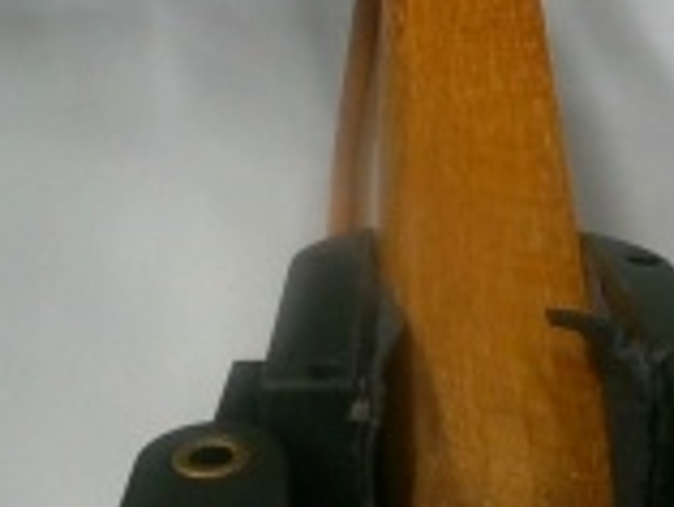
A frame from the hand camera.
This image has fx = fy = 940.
Q1. The bar near (461, 79) or the spot at pixel (70, 6), which one's closer?
A1. the bar near (461, 79)

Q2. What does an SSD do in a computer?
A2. Stores data long-term

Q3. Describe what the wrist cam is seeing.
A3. A blurry close-up of dark gripper parts on either side of an orange-brown, wood-like bar, with a thin brown rod beside it and a pale grey background.

Q4. Depth estimate for the spot at pixel (358, 500), please.
A4. ~0.074 metres

Q5. How far is the spot at pixel (152, 324) from where the picture was taken?
A5. ~0.253 metres

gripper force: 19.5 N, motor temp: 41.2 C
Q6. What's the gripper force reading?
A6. The gripper force reads 19.5 N.

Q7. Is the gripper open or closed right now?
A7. Closed around something

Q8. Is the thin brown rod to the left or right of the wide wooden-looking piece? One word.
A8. Left

